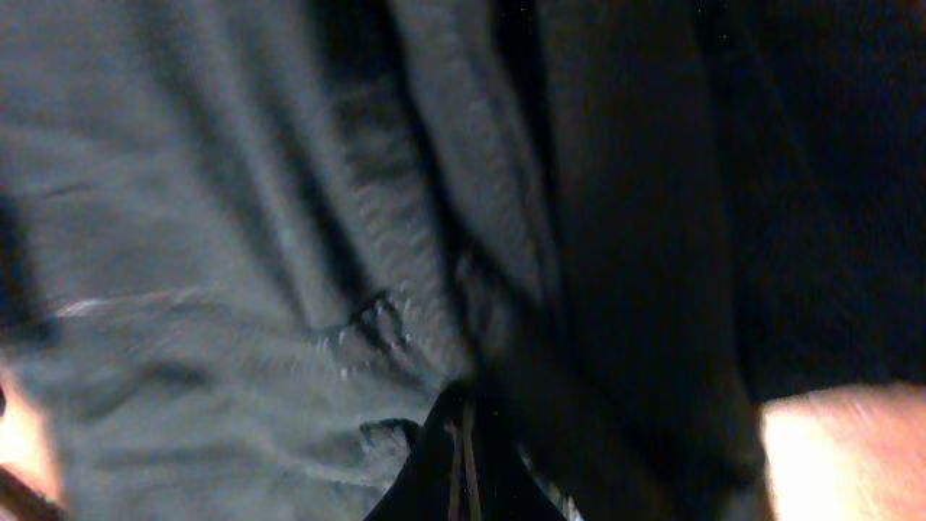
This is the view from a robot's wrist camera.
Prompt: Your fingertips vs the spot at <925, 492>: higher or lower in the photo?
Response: higher

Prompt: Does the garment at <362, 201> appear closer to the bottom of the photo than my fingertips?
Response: no

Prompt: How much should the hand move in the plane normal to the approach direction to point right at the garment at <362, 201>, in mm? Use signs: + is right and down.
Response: [-22, -38]

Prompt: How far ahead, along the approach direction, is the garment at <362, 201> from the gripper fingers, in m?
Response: 0.031

